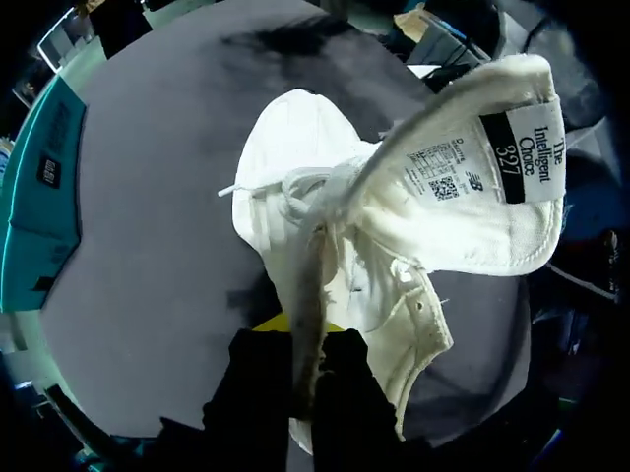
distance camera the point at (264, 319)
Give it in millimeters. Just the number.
185
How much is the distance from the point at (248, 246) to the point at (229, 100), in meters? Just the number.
0.190
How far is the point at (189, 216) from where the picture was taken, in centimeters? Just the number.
19.0
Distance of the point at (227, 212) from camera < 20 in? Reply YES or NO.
YES
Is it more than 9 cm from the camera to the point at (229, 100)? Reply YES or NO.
YES
